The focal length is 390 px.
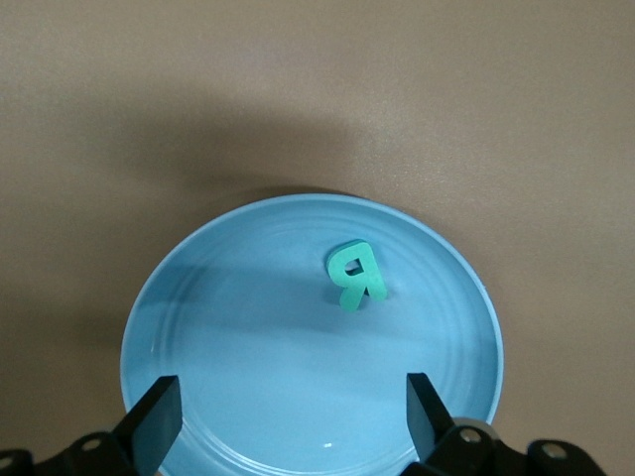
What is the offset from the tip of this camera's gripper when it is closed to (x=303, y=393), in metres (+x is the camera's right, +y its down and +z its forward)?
(0.001, 0.028, 0.056)

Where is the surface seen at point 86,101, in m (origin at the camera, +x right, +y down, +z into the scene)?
(-0.115, -0.068, 0.187)

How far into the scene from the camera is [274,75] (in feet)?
0.61

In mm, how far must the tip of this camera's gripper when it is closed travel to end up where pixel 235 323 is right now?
59

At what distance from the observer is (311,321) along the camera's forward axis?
212mm

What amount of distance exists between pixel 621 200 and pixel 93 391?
0.32 metres

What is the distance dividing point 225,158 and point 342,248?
75 millimetres

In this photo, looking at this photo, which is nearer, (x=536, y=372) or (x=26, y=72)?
(x=26, y=72)

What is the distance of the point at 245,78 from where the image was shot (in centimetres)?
18.7

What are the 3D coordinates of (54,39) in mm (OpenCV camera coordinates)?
(-126, -95, 181)

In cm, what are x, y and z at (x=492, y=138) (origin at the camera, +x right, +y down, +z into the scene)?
(8.9, -5.2, 19.7)

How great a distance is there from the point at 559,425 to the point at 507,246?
0.407 ft

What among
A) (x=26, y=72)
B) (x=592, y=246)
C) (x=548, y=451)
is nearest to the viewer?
(x=548, y=451)

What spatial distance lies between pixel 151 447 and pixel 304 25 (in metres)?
0.19

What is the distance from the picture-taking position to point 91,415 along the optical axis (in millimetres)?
224

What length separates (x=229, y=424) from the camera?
22.1 cm

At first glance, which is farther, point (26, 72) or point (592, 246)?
point (592, 246)

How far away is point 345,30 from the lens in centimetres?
18.4

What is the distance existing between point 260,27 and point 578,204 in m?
0.19

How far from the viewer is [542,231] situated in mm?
209

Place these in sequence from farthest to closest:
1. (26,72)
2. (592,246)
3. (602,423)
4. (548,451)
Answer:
1. (602,423)
2. (592,246)
3. (26,72)
4. (548,451)

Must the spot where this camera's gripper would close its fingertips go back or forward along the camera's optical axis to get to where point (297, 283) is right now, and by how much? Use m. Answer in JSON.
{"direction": "forward", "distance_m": 0.042}

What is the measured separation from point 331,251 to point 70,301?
146 mm

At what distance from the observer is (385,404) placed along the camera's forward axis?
22.3 centimetres

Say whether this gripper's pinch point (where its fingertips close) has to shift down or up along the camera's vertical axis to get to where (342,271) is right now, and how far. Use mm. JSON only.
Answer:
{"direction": "up", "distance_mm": 43}

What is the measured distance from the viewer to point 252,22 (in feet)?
0.60

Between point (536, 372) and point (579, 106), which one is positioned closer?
point (579, 106)
